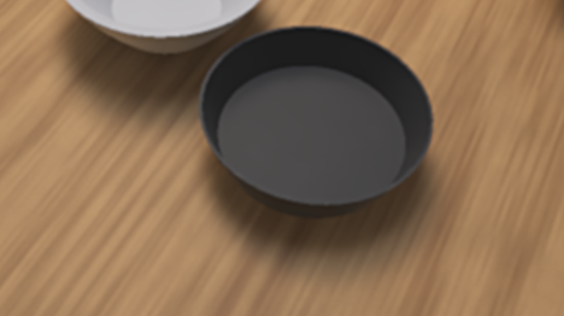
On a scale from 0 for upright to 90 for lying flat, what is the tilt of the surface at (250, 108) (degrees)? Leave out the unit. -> 90
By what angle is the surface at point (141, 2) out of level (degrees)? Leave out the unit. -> 0
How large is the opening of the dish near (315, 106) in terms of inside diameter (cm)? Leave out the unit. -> 8.9
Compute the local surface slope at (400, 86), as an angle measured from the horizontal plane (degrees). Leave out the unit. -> 69
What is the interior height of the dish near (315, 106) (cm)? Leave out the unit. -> 1.7
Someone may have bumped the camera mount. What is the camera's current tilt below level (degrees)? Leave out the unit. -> 53
